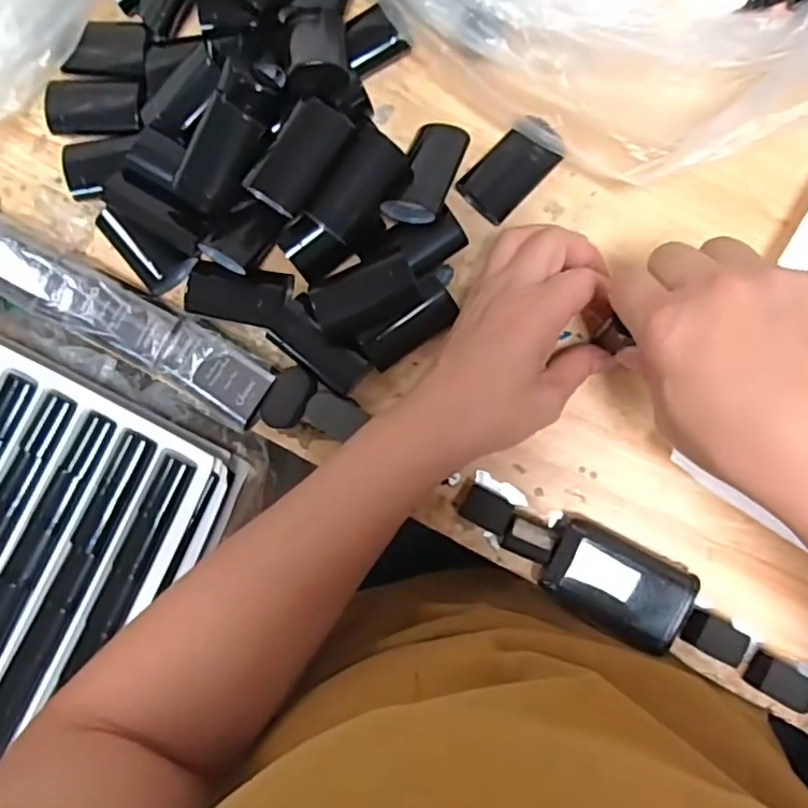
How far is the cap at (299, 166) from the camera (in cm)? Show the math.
Edges: (332, 107), (267, 205)
Actual size ≈ 6.2 cm
Apparent size = √((332 - 267)² + (205 - 107)²) = 118 px
Focal length ≈ 630 px
Distance from the camera = focal length · actual size / apparent size = 630 · 6.2 / 118 = 33.1 cm
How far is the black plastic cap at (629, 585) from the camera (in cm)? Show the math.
Edges: (553, 529), (693, 607)
Actual size ≈ 8.8 cm
Apparent size = √((693 - 553)² + (607 - 529)²) = 160 px
Distance from the camera = focal length · actual size / apparent size = 630 · 8.8 / 160 = 34.6 cm
